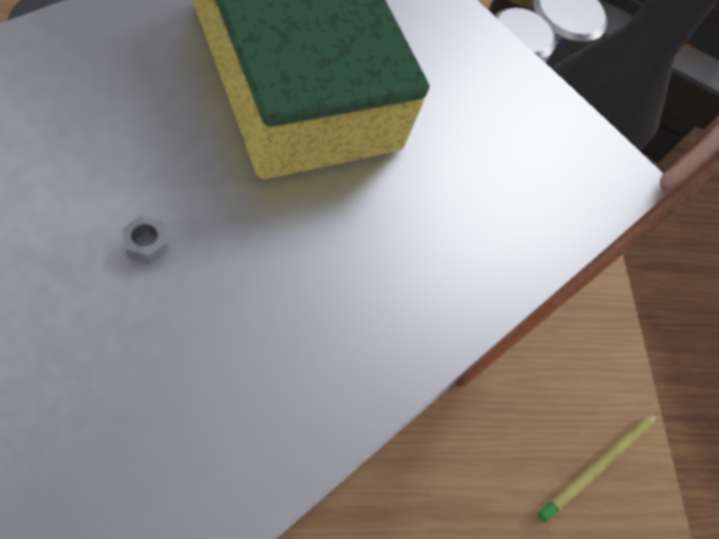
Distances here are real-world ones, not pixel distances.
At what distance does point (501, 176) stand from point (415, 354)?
84 mm

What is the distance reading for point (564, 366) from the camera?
0.54 meters

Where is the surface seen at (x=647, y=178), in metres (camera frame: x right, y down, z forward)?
(0.119, -0.037, 0.271)

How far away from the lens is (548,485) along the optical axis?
19.33 inches

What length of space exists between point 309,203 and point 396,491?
0.30 m

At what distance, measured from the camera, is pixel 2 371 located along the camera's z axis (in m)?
0.19

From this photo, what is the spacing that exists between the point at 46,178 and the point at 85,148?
0.66 inches

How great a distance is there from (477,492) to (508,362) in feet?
0.34

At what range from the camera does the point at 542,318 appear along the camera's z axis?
1.264 ft

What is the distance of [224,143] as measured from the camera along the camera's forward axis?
0.24m

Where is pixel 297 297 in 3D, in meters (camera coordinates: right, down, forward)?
(-0.020, 0.009, 0.218)

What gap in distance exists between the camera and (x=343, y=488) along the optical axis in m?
0.46

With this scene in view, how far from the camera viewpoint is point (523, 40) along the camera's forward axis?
0.50 meters

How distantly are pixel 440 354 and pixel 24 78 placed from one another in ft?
0.58

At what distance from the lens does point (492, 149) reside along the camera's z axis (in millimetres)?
262

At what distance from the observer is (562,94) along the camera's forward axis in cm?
28.3

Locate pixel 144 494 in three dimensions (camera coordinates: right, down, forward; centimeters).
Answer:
(-5.9, 6.2, 18.4)
